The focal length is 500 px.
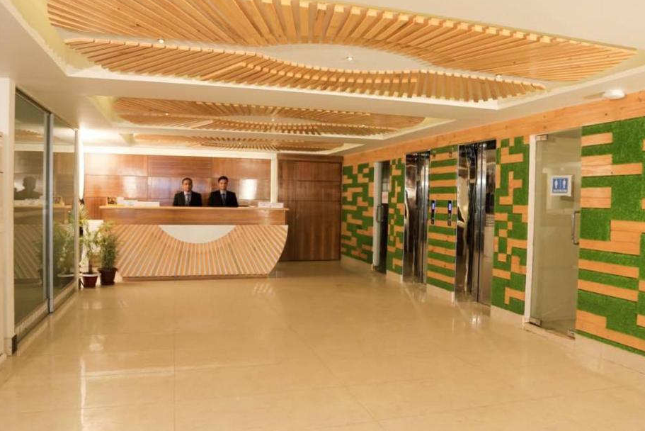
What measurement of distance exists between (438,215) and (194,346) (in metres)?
4.79

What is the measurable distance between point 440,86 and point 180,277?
6340mm

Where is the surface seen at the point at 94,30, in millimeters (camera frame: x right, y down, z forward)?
(-1687, -1365, 3654)

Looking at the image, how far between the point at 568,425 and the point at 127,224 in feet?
25.1

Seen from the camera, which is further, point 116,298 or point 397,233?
point 397,233

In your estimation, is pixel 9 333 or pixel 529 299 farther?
pixel 529 299

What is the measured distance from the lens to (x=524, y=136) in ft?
21.2

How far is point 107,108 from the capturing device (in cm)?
723

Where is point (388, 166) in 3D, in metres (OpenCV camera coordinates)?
(1.42, -1.05, 10.70)

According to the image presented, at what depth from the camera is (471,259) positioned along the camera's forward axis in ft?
25.8

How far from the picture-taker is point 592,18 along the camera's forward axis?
3.05 metres

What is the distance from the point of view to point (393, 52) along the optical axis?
4.13 m

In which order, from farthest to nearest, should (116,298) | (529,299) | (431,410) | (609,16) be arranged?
(116,298), (529,299), (431,410), (609,16)

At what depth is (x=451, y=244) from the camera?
8039 mm

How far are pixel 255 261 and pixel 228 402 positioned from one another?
19.4ft

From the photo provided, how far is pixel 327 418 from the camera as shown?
3631 mm

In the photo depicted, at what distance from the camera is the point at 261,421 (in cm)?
356

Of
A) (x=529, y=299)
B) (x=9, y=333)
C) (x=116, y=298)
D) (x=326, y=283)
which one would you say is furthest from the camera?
(x=326, y=283)

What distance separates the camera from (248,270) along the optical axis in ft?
31.9

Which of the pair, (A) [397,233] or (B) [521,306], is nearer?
(B) [521,306]

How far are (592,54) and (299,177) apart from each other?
9.08 m

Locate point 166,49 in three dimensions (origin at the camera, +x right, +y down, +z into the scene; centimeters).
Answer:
(-128, -136, 404)

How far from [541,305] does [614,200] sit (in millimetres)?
1765
